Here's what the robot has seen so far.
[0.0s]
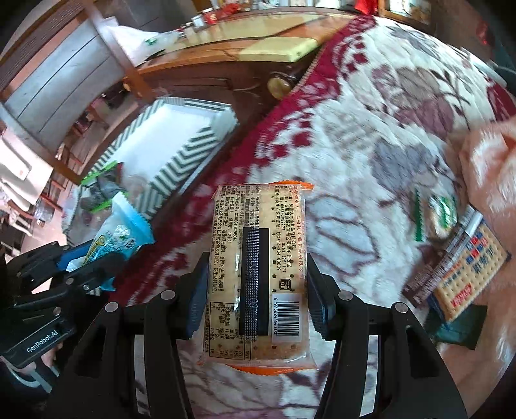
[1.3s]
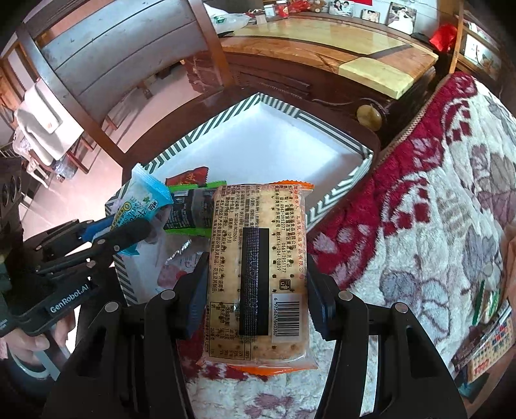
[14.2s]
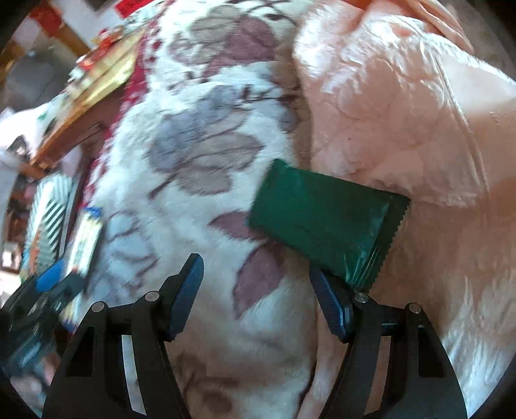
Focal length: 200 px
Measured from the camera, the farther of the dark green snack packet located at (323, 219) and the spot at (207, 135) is the spot at (207, 135).
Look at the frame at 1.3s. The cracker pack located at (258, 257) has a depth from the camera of 10 cm.
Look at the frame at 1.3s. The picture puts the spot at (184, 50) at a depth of 30 cm.
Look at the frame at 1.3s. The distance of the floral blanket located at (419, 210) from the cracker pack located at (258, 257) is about 23 cm.
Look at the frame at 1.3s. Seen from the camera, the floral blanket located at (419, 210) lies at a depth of 19 cm.
